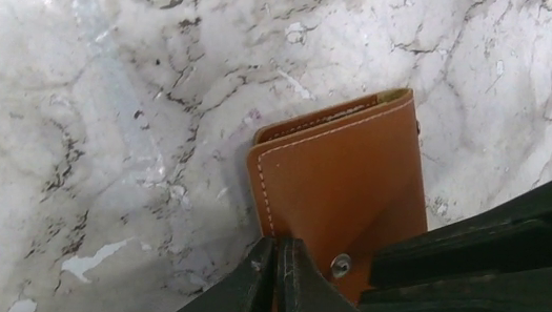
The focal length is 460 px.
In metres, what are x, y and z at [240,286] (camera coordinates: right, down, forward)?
(-0.008, 0.029, 0.098)

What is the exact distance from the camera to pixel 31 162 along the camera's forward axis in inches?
4.73

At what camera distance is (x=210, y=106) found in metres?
0.15

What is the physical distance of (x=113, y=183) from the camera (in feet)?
0.43

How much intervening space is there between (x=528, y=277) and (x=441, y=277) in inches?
1.32

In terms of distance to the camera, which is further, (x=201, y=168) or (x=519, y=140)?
(x=519, y=140)

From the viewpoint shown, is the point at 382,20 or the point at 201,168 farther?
the point at 382,20

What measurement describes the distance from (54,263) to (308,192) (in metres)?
0.08

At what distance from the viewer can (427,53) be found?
0.20 metres

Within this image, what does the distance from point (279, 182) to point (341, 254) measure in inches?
1.57

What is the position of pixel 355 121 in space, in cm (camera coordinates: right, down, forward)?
(2.8, -1.2, 16.1)

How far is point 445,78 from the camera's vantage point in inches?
8.20

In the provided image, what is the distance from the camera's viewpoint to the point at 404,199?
17.8 cm

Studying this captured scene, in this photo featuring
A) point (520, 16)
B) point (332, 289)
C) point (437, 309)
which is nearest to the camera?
point (332, 289)

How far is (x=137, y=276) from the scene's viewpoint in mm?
140

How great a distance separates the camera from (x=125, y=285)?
0.453 feet

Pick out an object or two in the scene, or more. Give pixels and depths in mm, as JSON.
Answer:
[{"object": "card holder", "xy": [339, 185], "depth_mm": 161}]
